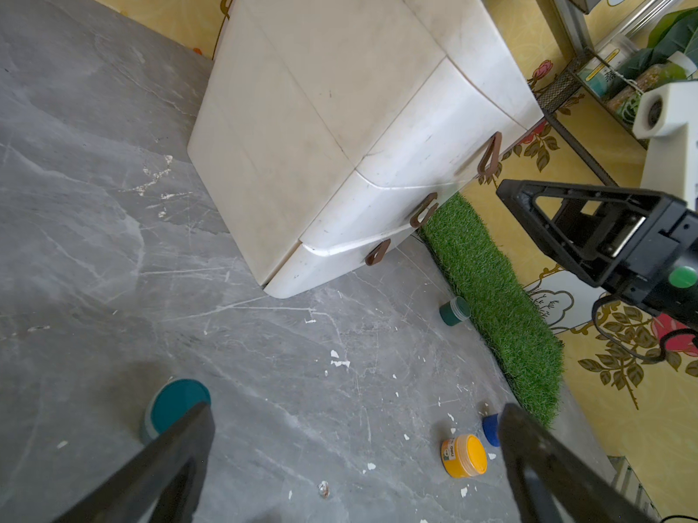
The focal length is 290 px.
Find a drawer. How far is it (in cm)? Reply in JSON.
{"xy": [313, 266], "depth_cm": 25.4}
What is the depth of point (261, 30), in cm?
21.1
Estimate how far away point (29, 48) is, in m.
0.264
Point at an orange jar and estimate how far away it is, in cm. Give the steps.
Position in the image: (464, 454)
Edges: (443, 462), (484, 451)
Apparent size = √((484 − 443)² + (462 − 451)²) = 42 px
True size ≈ 4.4 cm
Distance from the camera = focal length × true size ÷ apparent size = 290 × 4.4 ÷ 42 = 30.4 cm
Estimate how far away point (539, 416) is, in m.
0.461
